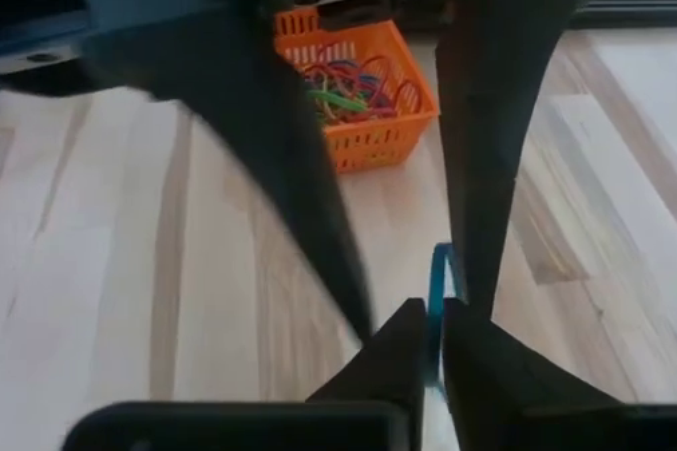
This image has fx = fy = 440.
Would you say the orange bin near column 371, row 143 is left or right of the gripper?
left

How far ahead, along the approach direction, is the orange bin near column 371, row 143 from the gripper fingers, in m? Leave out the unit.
0.203

